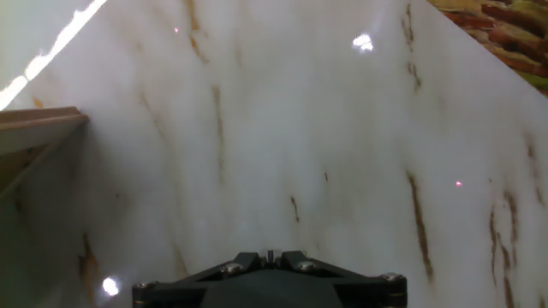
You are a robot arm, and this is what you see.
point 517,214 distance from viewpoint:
30 cm
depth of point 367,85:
31 cm
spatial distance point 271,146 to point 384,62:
11 cm
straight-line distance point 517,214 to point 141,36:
34 cm
